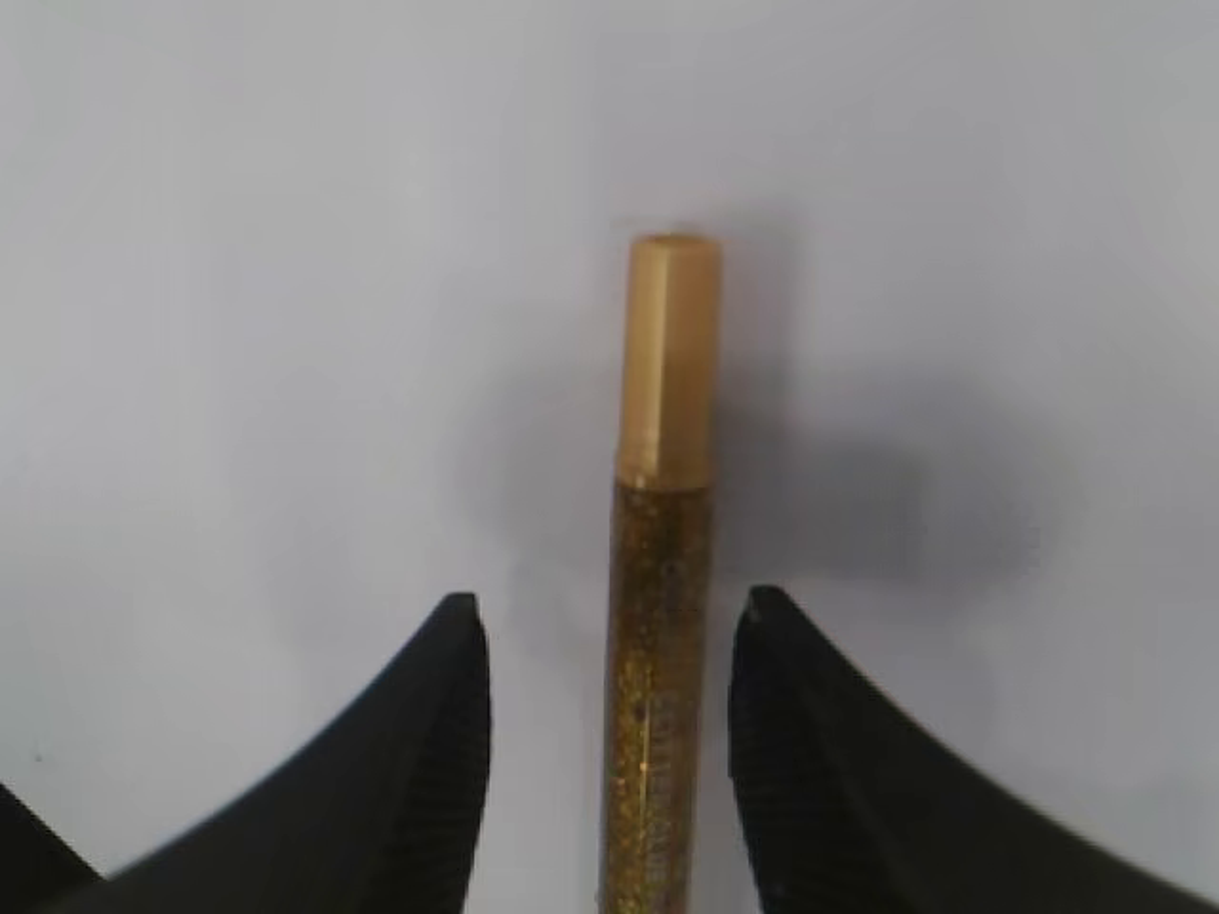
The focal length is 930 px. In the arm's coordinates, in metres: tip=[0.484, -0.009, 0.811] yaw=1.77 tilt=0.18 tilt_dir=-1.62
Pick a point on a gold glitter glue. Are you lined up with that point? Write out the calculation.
Gold glitter glue: pixel (658, 688)
Spot straight below the gripper: (614, 583)
Gap right in the image ≈ 0.007 m
Gap up in the image ≈ -0.015 m
Image right, in the arm's axes = (cos(yaw), sin(yaw)) = (cos(1.77), sin(1.77)) = (-0.198, 0.980)
Image up, in the arm's axes = (-sin(yaw), cos(yaw)) = (-0.980, -0.198)
Move = gap right × image right + gap up × image up = 0.007 × (-0.198, 0.980) + (-0.015) × (-0.980, -0.198) = (0.013, 0.010) m
Target = tip + move = (0.484, -0.009) + (0.013, 0.010) = (0.497, 0.001) m
Length of the move = √(0.013² + 0.010²) = 0.016 m
Lined up (within 0.02 m)? 0.016 < 0.02, so yes
